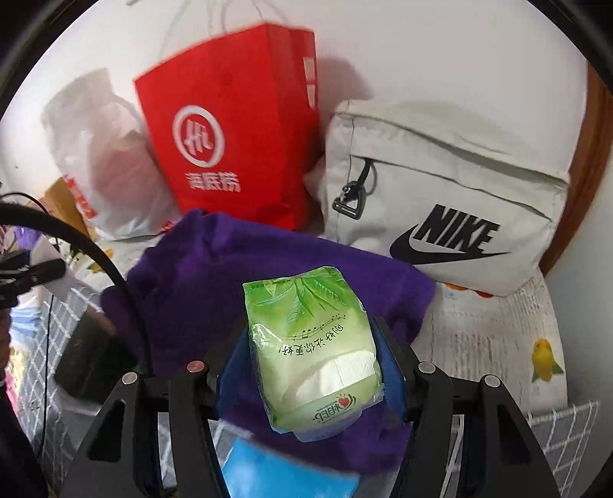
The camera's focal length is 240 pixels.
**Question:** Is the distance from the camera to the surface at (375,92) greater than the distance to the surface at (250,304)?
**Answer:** Yep

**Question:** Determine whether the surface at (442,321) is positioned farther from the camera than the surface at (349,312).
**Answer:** Yep

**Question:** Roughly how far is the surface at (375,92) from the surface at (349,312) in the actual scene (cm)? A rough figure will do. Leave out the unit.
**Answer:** 31

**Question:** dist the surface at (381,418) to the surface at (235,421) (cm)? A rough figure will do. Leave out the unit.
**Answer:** 12

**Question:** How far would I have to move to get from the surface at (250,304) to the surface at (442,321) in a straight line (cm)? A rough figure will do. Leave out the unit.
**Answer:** 22

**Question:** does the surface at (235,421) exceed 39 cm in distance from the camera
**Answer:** Nope

